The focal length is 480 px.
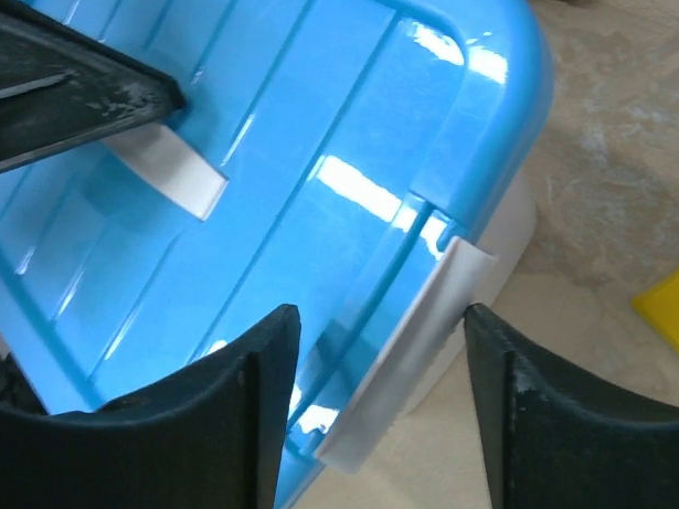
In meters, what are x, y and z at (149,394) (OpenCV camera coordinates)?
(-0.032, 0.024, 0.083)

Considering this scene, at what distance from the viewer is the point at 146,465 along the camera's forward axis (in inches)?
2.25

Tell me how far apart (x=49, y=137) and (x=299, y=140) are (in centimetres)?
9.5

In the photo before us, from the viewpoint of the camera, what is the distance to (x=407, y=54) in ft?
0.514

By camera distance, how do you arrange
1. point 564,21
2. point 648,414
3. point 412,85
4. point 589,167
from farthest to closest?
point 564,21, point 589,167, point 412,85, point 648,414

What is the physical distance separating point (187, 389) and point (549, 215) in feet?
0.888

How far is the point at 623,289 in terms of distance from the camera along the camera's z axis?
26.6cm

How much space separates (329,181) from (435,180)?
0.137 ft

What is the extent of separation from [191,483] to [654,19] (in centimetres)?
35.5

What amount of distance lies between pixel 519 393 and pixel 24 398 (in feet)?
1.935

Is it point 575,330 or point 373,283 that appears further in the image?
point 575,330

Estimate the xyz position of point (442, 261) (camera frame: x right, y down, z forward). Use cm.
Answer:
(3.0, 0.2, 13.7)

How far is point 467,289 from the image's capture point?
0.135 meters

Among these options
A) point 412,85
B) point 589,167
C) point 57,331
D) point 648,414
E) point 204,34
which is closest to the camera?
point 648,414

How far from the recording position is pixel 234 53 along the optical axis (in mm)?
200

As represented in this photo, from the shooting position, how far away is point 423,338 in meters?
0.137

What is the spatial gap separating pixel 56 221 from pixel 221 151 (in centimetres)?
10.7

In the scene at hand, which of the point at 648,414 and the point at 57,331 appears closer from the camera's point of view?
the point at 648,414

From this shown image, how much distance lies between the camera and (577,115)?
0.297m

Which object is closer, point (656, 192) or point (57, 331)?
point (57, 331)

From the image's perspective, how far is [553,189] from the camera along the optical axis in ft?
0.973

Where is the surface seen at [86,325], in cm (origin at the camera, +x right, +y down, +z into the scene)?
(-11.3, 3.2, 22.4)

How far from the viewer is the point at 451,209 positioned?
0.136 m
